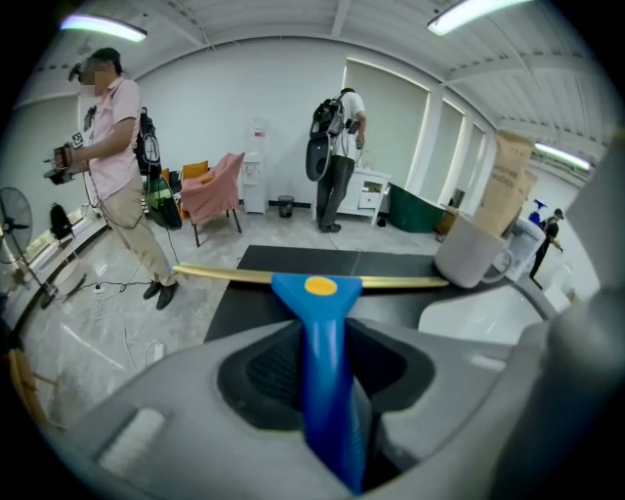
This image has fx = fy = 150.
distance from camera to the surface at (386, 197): 2.18m
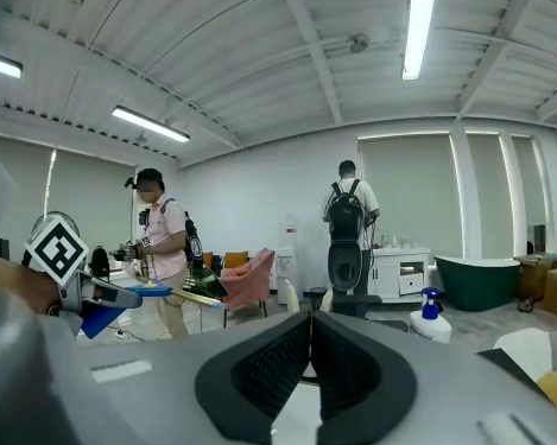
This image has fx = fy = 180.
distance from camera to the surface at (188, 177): 3.96m
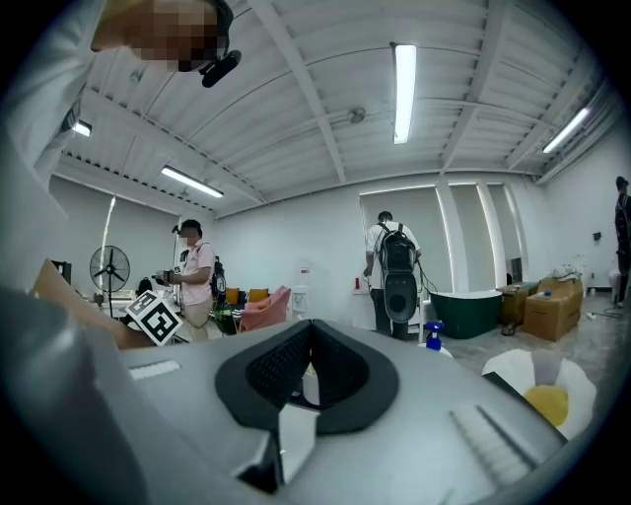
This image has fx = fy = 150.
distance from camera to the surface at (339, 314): 2.37m
